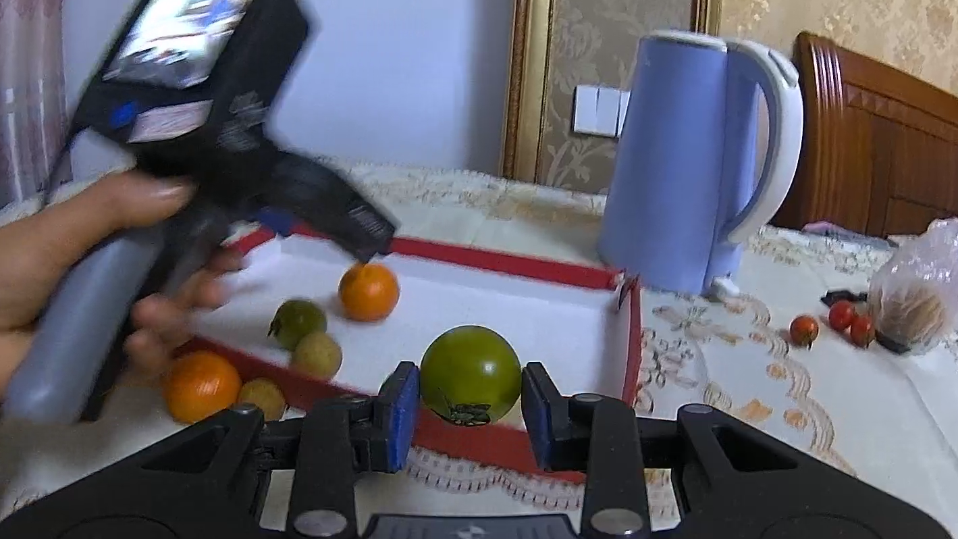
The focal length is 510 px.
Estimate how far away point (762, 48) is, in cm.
33.1
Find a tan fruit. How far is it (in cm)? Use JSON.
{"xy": [316, 354], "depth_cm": 27.7}
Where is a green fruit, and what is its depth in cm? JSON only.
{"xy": [300, 323], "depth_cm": 29.8}
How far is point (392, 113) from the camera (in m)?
1.041
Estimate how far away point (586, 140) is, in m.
0.951
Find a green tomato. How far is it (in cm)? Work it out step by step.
Position in the image: (471, 371)
Edge pixels: (470, 325), (470, 426)
Size in pixels = 426 - 325 = 101 px
True size ≈ 2.9 cm
Depth = focal length * true size / size in pixels = 510 * 2.9 / 101 = 14.6 cm
